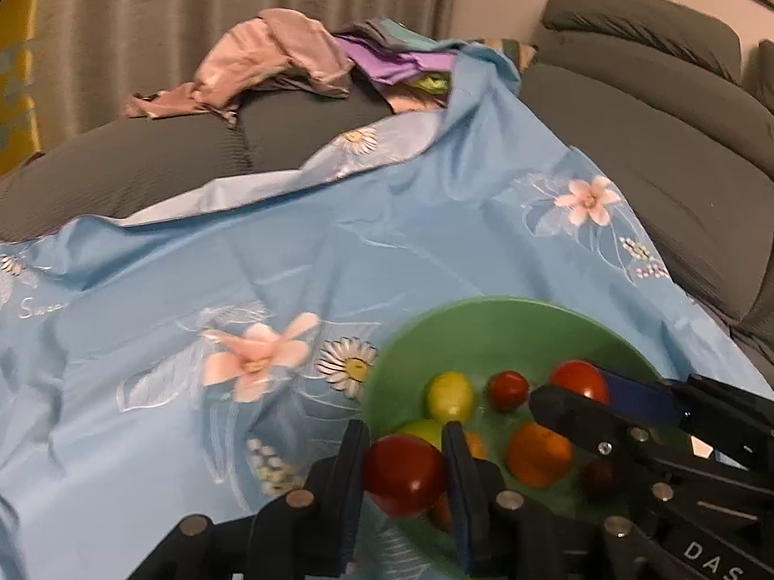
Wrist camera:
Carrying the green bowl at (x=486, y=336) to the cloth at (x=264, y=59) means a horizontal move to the left in the frame.
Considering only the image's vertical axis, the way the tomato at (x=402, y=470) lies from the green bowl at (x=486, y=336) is down.
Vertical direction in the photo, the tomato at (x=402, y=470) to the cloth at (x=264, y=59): up.
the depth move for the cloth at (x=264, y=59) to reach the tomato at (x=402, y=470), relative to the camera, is closer
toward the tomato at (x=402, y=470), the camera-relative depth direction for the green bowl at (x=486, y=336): closer
